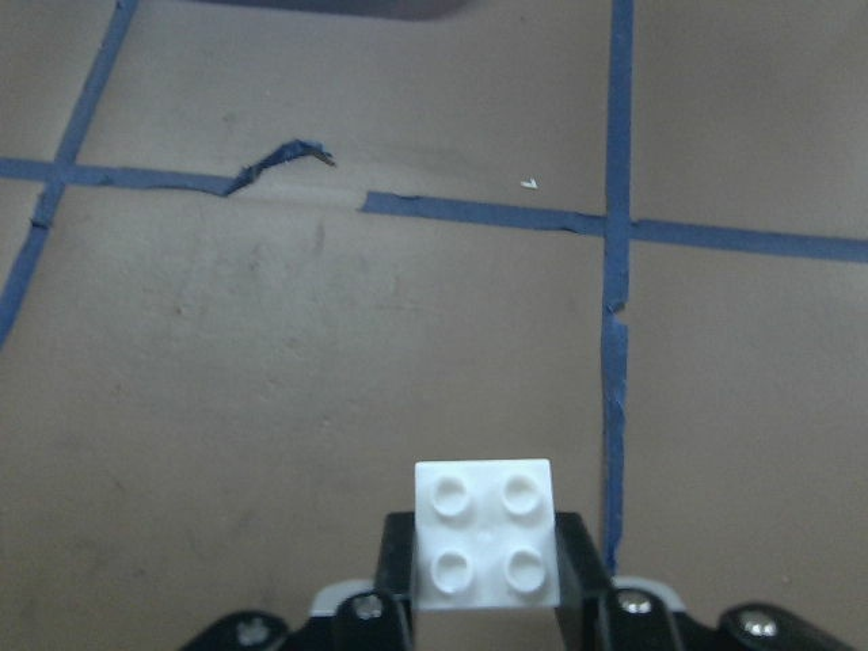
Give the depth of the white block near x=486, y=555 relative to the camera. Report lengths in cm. 14.4 centimeters.
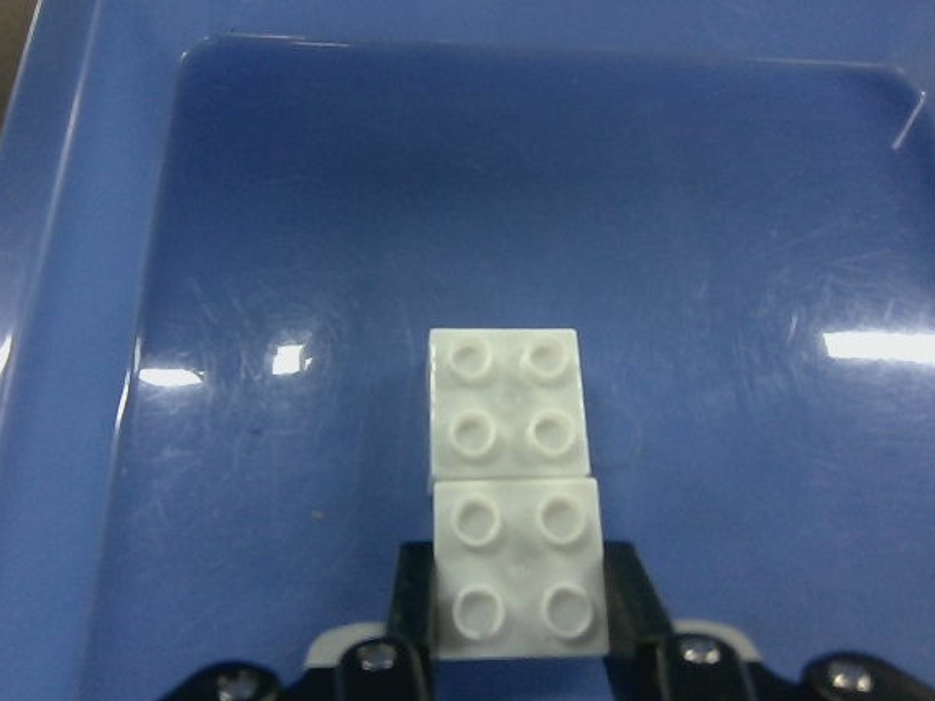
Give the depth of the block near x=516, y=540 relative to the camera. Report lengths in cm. 14.6 centimeters.
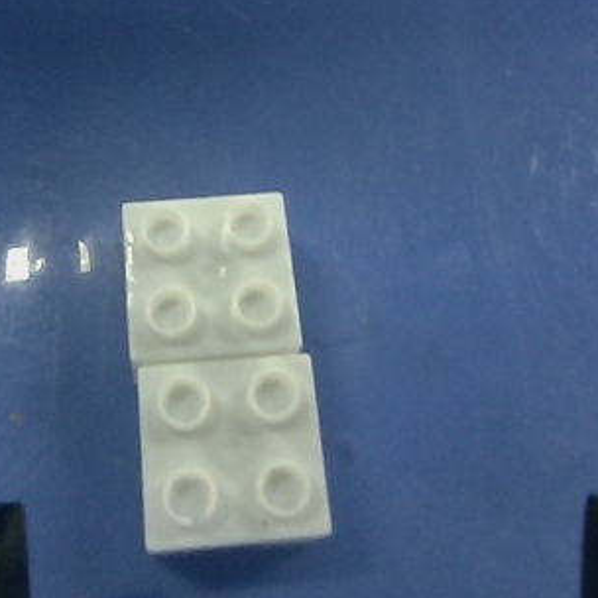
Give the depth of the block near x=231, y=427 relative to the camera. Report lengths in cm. 16.2 centimeters.
